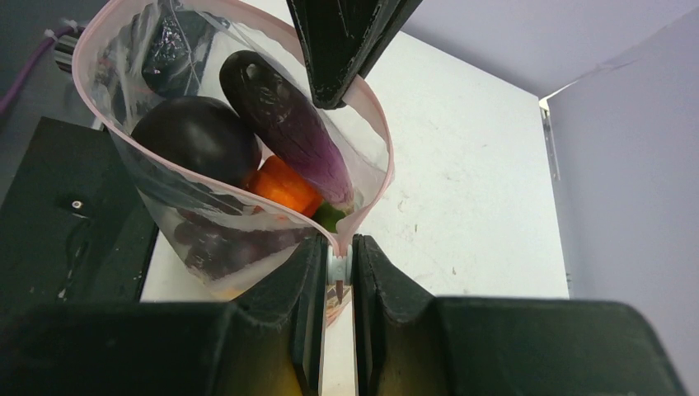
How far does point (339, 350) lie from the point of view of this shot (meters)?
0.44 m
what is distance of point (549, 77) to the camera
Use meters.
0.80 m
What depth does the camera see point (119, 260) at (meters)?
0.36 m
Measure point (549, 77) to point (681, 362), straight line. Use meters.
0.59 m
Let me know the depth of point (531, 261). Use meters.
0.65 m
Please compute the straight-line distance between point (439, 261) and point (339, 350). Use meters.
0.21 m
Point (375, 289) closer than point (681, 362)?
yes
